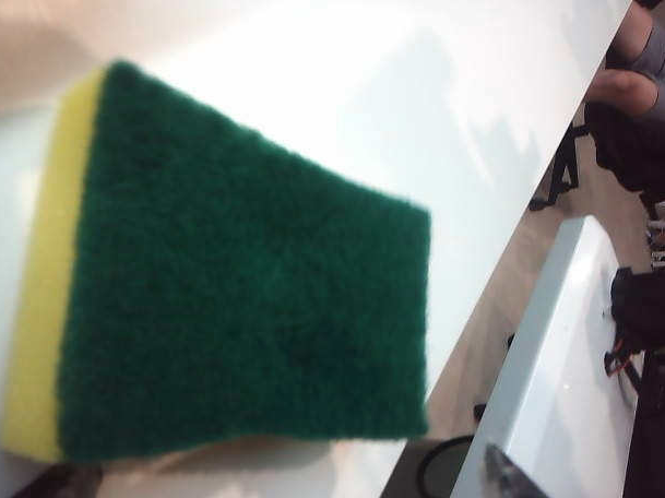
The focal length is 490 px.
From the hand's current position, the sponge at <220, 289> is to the left.
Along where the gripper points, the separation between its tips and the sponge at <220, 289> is 0.019 meters.
